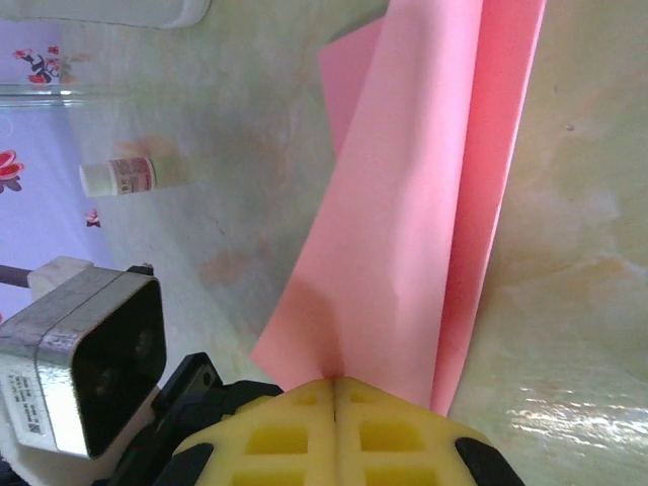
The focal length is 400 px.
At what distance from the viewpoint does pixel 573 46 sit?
77 millimetres

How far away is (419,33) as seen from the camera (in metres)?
0.09

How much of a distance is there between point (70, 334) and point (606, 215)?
0.13 meters

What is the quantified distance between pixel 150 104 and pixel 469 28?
0.27 meters

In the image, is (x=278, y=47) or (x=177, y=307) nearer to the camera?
(x=278, y=47)

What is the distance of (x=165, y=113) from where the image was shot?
273mm

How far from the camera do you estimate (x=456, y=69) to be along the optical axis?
0.09 m

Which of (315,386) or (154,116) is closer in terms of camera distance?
(315,386)

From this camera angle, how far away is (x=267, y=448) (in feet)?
0.24

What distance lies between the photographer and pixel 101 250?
726 mm

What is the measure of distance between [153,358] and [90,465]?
0.121 feet

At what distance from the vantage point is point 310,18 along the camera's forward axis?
13.5 cm

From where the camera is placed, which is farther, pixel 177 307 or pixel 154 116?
pixel 177 307

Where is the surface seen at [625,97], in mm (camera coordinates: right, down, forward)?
(56, -27, 73)

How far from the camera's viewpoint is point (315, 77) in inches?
5.51

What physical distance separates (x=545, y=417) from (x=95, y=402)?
121 millimetres

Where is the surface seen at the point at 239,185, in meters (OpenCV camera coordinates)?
(-0.046, -0.031, 0.208)
